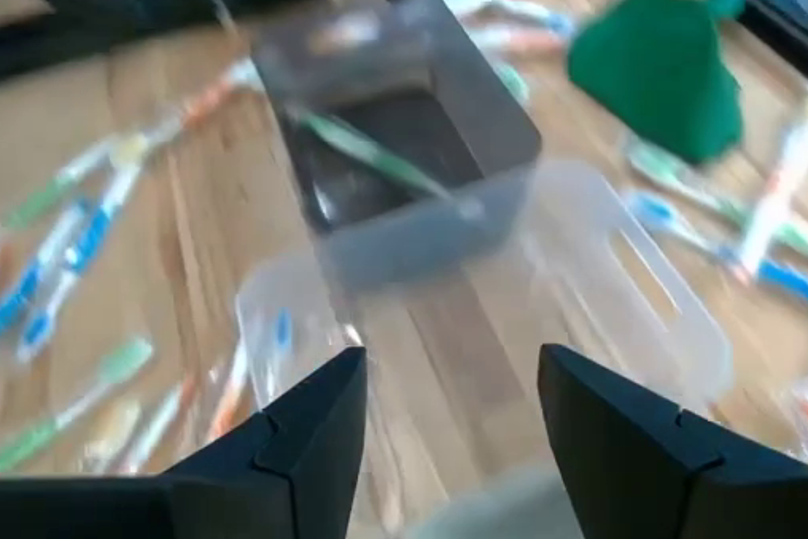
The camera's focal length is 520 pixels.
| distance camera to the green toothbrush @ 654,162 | 35.5 centimeters |
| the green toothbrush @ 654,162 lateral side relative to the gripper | Right |
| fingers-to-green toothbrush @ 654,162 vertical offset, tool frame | Up by 0.4 centimeters |
